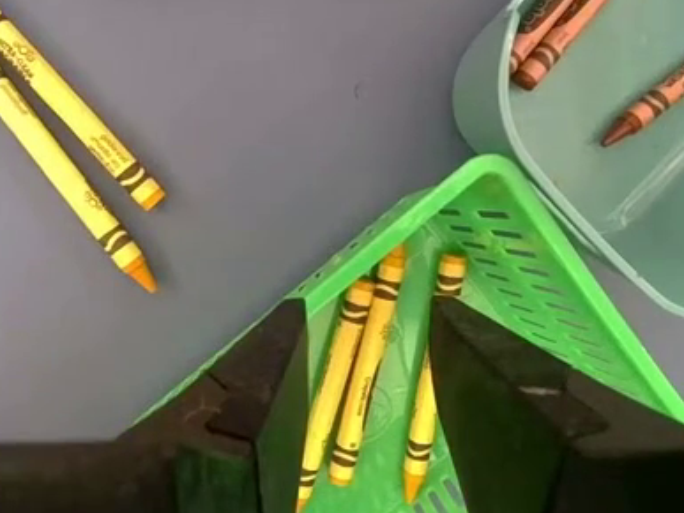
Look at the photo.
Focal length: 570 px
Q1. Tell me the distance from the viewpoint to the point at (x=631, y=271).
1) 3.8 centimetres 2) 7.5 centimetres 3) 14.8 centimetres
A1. 3

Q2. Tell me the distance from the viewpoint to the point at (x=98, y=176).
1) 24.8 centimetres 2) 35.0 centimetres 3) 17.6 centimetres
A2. 3

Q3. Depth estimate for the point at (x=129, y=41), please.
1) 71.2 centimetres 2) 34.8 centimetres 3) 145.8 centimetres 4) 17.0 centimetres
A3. 4

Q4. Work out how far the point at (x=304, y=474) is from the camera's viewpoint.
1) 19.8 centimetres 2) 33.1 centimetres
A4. 1

